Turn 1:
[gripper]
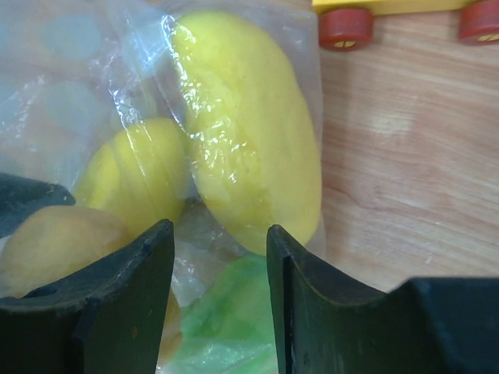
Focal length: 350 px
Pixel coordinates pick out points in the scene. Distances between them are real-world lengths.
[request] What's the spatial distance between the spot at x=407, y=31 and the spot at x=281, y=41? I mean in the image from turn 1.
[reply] 2.5 inches
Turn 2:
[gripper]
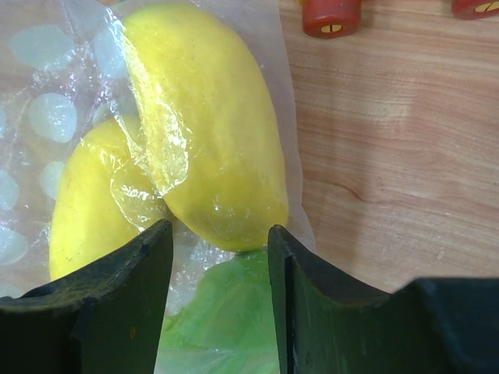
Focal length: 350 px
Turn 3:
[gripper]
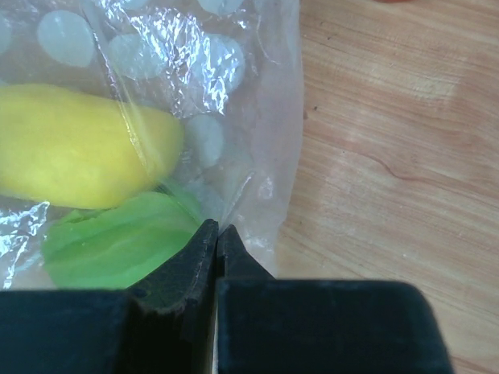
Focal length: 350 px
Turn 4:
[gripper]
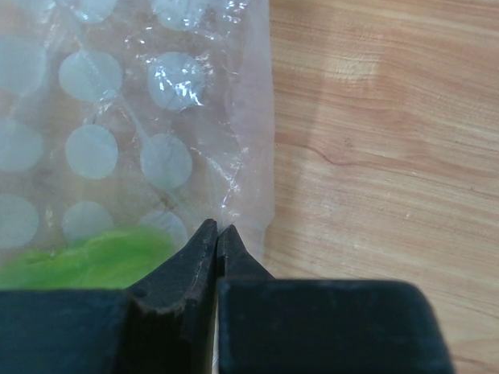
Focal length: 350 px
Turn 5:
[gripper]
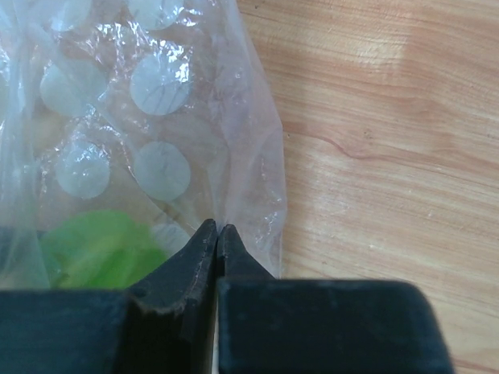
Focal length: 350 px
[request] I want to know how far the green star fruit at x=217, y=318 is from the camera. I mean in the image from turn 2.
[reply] 6.5 inches
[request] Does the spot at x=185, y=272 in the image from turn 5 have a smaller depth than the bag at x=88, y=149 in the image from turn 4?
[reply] Yes
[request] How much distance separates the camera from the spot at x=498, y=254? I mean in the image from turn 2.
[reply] 6.6 inches
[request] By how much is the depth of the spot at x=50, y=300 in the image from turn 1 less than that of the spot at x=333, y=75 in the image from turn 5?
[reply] 3.5 inches
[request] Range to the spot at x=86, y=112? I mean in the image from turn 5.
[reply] 6.6 inches
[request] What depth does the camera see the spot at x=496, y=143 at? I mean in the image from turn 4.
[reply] 6.5 inches
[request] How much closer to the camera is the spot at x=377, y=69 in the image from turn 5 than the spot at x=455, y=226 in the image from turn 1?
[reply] 1.3 inches
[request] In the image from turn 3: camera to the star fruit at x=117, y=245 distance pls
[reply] 6.7 inches
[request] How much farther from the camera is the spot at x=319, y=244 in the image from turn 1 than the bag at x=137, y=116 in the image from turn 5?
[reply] 1.1 inches
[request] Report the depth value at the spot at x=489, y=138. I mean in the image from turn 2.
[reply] 6.4 inches
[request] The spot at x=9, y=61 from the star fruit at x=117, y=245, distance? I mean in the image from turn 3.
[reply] 4.6 inches
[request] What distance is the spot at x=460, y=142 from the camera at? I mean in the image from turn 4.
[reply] 6.6 inches
